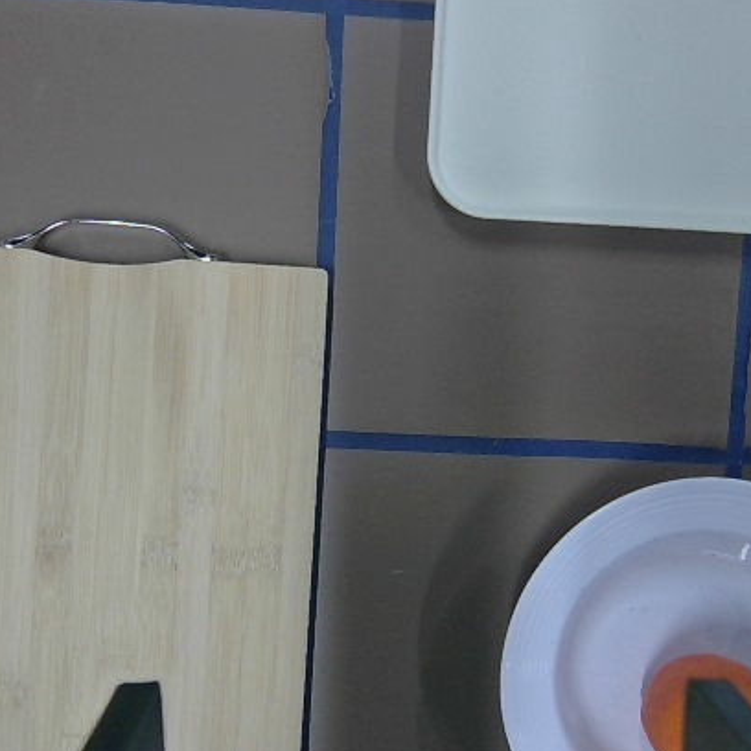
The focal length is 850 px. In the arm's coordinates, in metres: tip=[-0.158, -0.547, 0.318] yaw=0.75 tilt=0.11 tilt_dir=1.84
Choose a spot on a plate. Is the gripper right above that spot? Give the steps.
Plate: pixel (689, 567)
Going straight down, the gripper lands at: (347, 491)
Error right in the picture ≈ 0.193 m
Error up in the picture ≈ -0.048 m
Picture right, in the arm's axes = (cos(yaw), sin(yaw)) = (cos(0.75), sin(0.75)) = (0.732, 0.682)
Picture up, in the arm's axes = (-sin(yaw), cos(yaw)) = (-0.682, 0.732)
Move = error right · picture right + error up · picture up = 0.193 · (0.732, 0.682) + (-0.048) · (-0.682, 0.732) = (0.174, 0.096) m
Goal = tip + move = (-0.158, -0.547) + (0.174, 0.096) = (0.016, -0.451) m
Length of the move = √(0.174² + 0.096²) = 0.199 m
Lined up (within 0.02 m)? 0.199 ≥ 0.02, so no
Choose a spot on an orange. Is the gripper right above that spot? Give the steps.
Orange: pixel (665, 698)
Going straight down, the gripper lands at: (347, 491)
Error right in the picture ≈ 0.170 m
Error up in the picture ≈ -0.115 m
Picture right, in the arm's axes = (cos(yaw), sin(yaw)) = (cos(0.75), sin(0.75)) = (0.732, 0.682)
Picture up, in the arm's axes = (-sin(yaw), cos(yaw)) = (-0.682, 0.732)
Move = error right · picture right + error up · picture up = 0.170 · (0.732, 0.682) + (-0.115) · (-0.682, 0.732) = (0.203, 0.032) m
Goal = tip + move = (-0.158, -0.547) + (0.203, 0.032) = (0.045, -0.515) m
Length of the move = √(0.203² + 0.032²) = 0.206 m
Lined up (within 0.02 m)? 0.206 ≥ 0.02, so no
